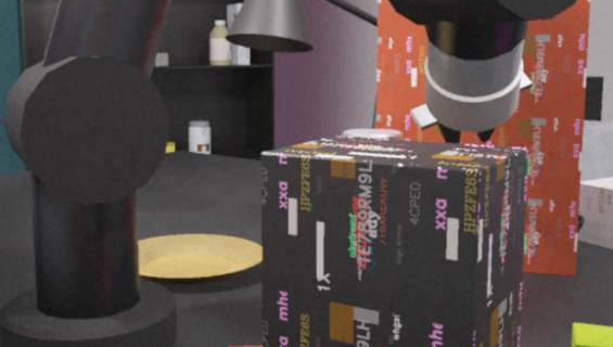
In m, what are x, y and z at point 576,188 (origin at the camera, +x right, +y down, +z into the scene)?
(0.260, 0.014, 0.719)

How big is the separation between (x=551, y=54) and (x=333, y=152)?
0.464 m

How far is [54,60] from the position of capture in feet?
1.593

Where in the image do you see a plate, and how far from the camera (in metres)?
[195, 257], 0.768 metres

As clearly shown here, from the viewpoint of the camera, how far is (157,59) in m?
2.074

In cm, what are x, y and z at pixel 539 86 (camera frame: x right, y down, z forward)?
(22.4, -8.4, 71.3)

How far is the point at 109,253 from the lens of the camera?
0.504 m

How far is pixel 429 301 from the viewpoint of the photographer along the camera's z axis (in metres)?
0.282

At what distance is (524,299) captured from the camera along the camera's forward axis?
2.183 feet

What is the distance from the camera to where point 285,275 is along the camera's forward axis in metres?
0.314

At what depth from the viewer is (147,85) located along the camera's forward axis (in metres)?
0.482

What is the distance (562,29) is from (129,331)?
0.484 meters

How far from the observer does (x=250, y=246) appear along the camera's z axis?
2.535ft

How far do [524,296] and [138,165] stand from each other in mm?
381
